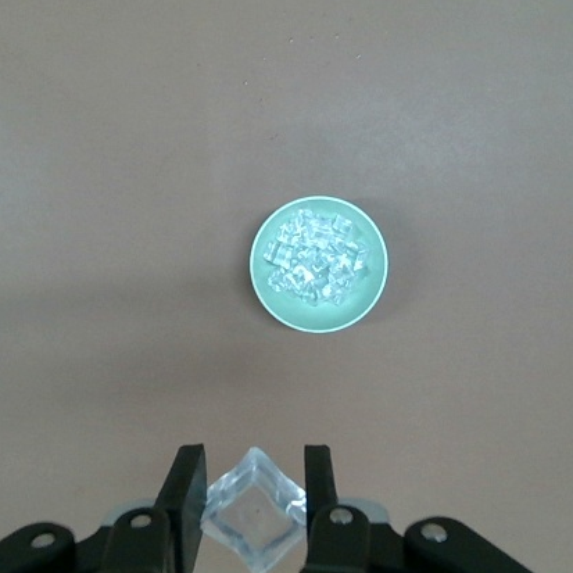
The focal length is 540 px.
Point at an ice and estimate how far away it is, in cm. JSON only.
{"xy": [254, 509], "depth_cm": 18.4}
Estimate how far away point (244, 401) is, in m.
0.60
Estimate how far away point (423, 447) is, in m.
0.60
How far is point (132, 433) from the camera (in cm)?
61.7
